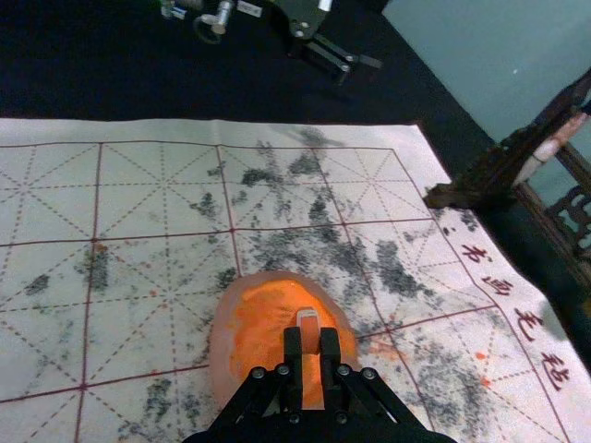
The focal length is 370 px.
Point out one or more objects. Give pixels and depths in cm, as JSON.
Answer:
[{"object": "dish", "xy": [223, 345], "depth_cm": 21.6}, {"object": "block", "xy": [308, 320], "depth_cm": 16.0}]

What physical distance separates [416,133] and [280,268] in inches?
10.41

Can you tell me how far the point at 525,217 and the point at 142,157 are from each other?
1.262ft

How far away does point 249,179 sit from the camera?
32.8 cm

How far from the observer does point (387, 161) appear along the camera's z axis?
39.1 cm

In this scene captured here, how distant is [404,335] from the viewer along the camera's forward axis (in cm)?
26.1

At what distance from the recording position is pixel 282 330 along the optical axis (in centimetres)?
23.2

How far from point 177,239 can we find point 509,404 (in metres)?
0.259

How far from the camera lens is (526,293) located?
303 millimetres

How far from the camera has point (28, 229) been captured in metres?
0.250

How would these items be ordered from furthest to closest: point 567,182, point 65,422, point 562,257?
point 567,182 > point 562,257 > point 65,422

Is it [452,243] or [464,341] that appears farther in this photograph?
[452,243]

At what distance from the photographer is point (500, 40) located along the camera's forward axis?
1.484ft

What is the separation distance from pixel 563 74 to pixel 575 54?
0.019 m

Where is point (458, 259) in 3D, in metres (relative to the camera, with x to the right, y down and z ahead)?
(0.148, 0.034, 0.323)

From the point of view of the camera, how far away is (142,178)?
299mm

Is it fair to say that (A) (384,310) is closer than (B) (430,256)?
Yes

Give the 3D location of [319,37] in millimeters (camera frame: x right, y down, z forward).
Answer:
(20, -140, 274)
